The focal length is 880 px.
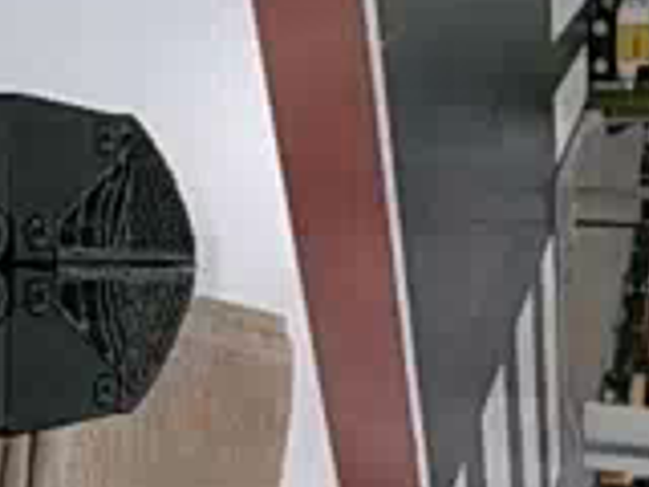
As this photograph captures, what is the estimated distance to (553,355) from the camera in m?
6.621

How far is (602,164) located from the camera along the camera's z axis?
8417mm

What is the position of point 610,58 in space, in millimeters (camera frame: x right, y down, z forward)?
(2876, -1873, 8553)

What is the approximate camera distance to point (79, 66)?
0.373m

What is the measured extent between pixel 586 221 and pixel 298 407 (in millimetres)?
6633

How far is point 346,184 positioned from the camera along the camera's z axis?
2.942m

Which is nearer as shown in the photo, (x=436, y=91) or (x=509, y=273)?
(x=436, y=91)

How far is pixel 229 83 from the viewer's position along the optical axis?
473 millimetres

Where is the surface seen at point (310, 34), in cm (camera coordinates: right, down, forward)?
(-3.1, -61.4, 264.8)

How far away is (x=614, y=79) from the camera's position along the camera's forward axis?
8.536 metres

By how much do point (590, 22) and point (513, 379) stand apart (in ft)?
14.972

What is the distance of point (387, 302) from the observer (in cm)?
332.1

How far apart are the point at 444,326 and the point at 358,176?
3.998 feet

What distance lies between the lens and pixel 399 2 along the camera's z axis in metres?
3.336

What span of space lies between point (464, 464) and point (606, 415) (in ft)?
11.922

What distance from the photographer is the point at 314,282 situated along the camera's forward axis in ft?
8.975

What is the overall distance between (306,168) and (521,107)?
3.105 metres

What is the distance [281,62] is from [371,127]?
2.306 feet

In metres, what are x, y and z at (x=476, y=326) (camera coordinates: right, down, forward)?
(0.795, 0.432, 4.513)
